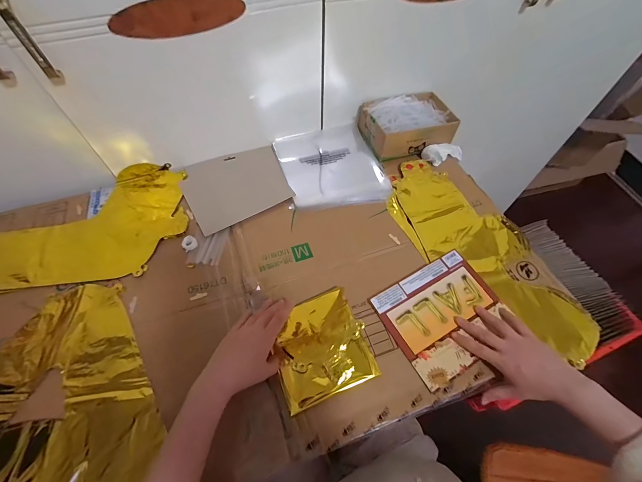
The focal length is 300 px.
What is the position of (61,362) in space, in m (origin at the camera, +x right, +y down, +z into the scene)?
(-0.382, 0.179, 0.443)

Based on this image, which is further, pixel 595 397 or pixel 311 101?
pixel 311 101

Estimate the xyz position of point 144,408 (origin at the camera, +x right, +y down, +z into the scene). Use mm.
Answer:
(-244, 232, 416)

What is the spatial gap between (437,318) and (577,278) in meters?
0.66

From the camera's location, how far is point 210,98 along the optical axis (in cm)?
62.3

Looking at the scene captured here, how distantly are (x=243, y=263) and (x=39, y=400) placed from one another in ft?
1.09

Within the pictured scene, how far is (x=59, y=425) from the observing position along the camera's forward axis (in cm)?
40.5

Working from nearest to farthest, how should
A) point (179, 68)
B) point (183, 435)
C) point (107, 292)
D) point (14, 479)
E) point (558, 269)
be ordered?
1. point (183, 435)
2. point (14, 479)
3. point (107, 292)
4. point (179, 68)
5. point (558, 269)

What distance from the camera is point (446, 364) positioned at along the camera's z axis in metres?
0.46

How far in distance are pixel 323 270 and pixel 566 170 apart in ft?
5.02

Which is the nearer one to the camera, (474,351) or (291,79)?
(474,351)

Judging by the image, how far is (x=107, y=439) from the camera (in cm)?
40.0

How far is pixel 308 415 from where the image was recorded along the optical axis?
421mm

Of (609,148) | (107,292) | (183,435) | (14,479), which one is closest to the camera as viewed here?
(183,435)

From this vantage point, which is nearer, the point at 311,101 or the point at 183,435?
the point at 183,435

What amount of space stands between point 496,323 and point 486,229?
194 millimetres

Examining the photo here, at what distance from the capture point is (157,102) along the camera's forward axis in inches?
23.50

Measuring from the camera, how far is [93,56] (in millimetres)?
515

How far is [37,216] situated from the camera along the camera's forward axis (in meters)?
0.59

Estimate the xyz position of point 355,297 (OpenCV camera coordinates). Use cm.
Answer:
(5.8, 9.4, 50.5)

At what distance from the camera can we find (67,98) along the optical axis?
20.34 inches

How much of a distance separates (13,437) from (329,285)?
47.3 centimetres

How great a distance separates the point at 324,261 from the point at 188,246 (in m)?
0.25
